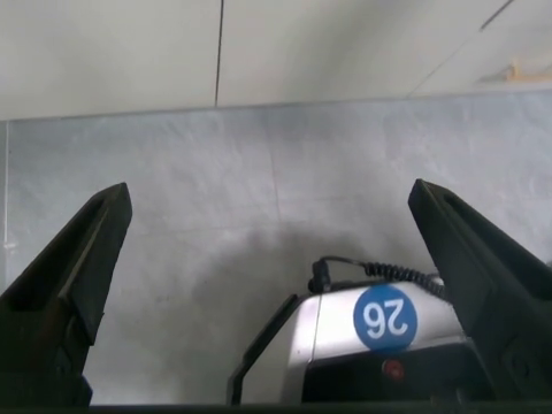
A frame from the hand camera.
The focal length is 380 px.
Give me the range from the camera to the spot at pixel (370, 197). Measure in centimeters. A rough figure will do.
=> 87cm
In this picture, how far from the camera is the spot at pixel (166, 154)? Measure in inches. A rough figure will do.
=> 31in
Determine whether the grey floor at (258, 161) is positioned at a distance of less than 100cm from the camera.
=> Yes
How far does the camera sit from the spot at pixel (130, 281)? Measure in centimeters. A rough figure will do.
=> 73cm
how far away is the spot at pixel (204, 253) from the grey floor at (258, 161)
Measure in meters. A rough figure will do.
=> 0.24m
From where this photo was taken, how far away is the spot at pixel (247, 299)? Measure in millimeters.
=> 767mm
